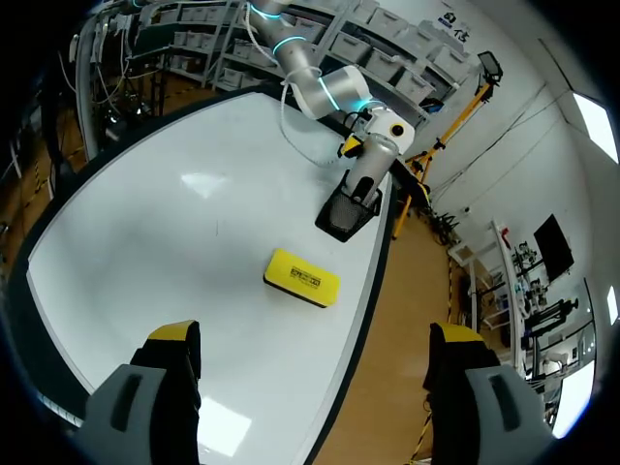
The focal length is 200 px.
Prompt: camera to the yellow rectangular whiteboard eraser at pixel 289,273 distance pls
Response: Approx. 279 mm

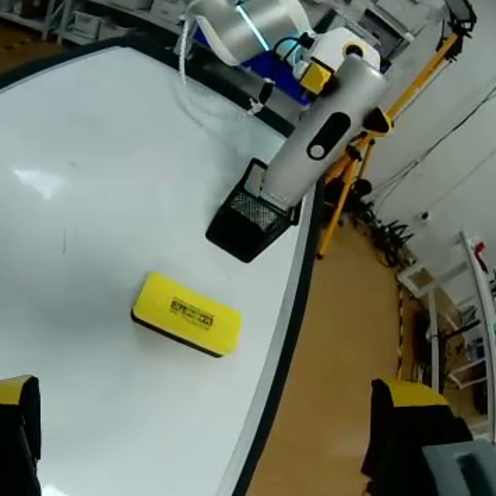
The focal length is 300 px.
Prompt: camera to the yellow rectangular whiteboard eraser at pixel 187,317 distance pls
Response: Approx. 282 mm

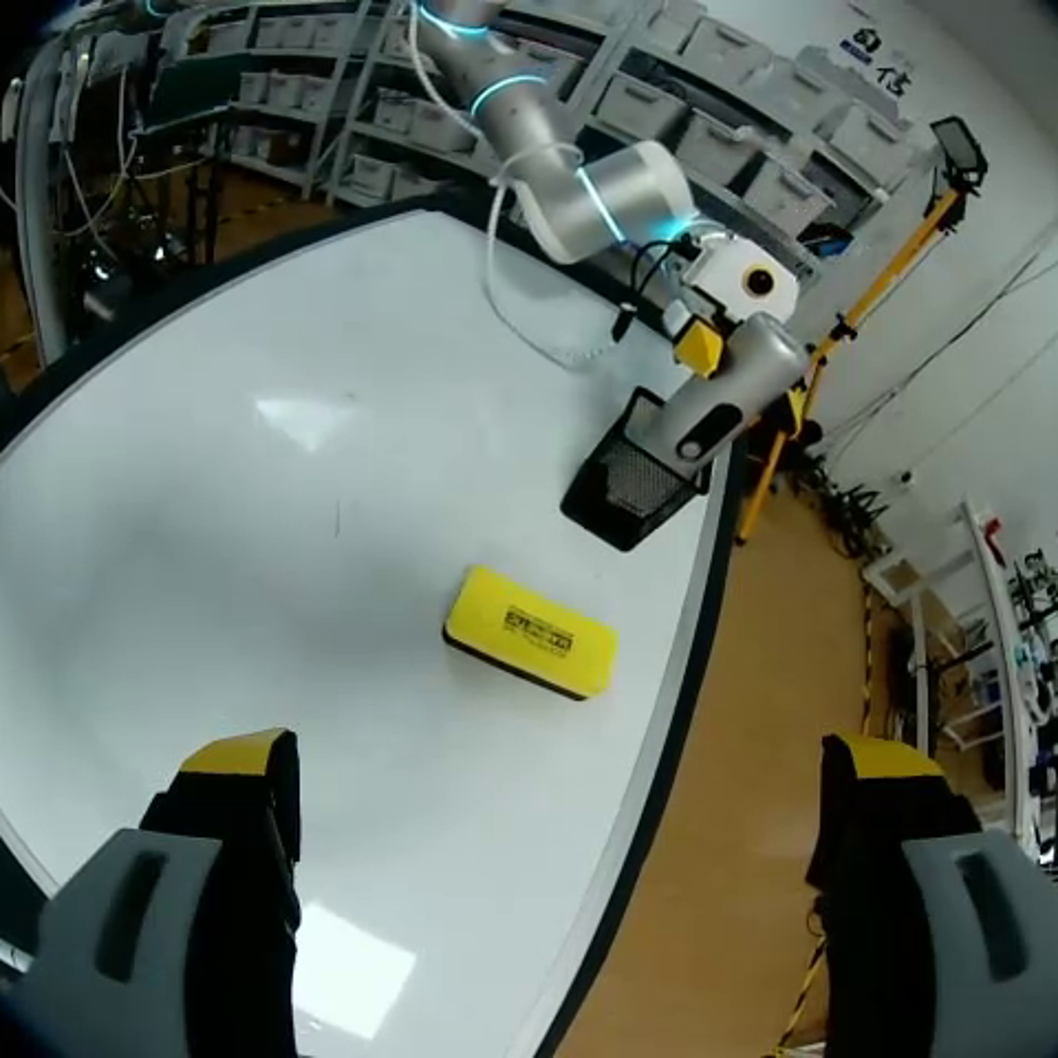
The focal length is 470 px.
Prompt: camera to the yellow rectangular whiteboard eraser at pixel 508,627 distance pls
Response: Approx. 280 mm

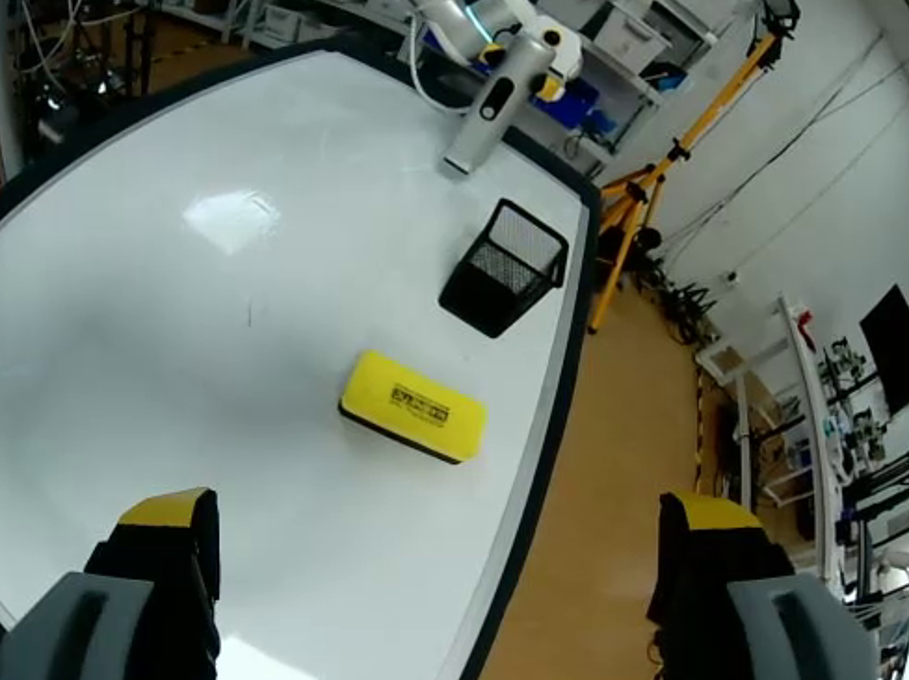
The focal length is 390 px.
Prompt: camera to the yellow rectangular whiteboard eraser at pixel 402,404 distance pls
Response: Approx. 280 mm

